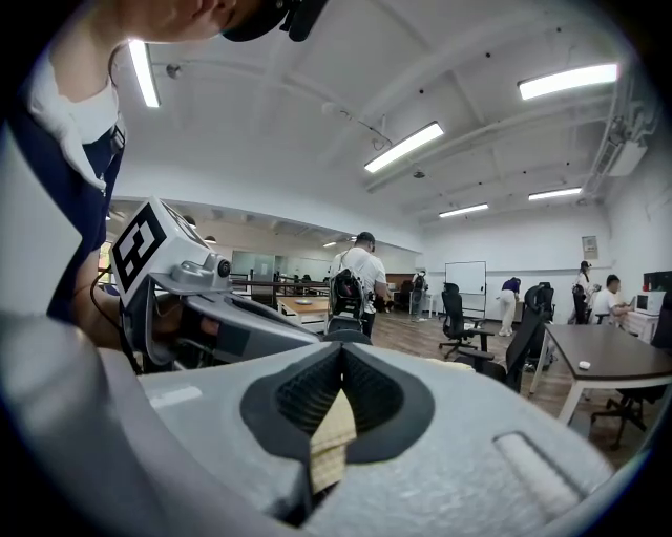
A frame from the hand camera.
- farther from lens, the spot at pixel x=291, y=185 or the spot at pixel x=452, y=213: spot at pixel x=452, y=213
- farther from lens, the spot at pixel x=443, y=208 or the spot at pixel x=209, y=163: spot at pixel x=443, y=208
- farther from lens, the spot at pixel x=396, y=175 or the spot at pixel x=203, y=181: spot at pixel x=396, y=175
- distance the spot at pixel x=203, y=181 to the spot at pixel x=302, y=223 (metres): 2.1
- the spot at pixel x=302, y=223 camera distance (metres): 3.3
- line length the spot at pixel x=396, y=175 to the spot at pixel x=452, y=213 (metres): 1.8
